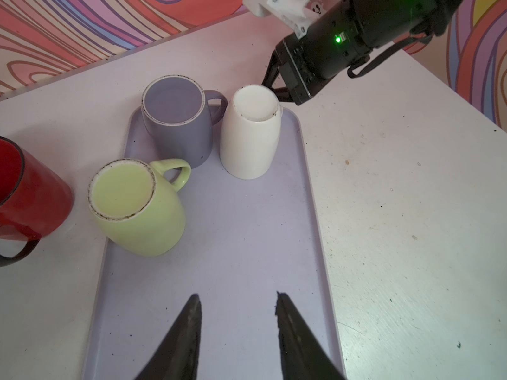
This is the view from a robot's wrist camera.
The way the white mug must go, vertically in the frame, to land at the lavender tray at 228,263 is down.
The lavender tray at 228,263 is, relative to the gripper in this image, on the left.
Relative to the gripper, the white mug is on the right.
